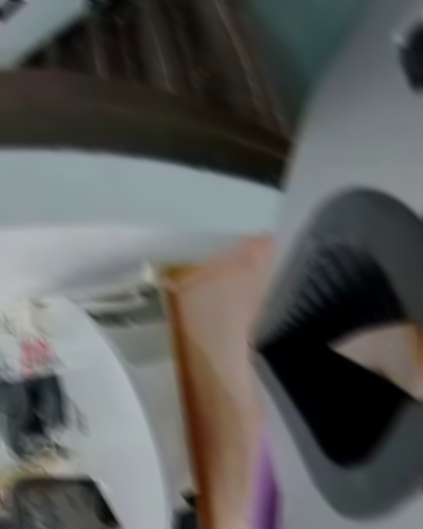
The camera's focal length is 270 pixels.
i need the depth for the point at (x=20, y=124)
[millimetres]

277 mm

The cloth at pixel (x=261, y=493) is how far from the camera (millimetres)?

153 mm

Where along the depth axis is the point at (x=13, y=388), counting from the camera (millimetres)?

688 mm

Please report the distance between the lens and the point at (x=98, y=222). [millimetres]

328 mm

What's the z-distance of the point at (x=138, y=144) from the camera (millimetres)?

382 mm

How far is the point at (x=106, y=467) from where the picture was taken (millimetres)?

423 mm

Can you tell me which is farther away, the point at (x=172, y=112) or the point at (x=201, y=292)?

The point at (x=172, y=112)

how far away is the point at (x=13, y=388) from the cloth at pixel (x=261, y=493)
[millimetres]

927 mm

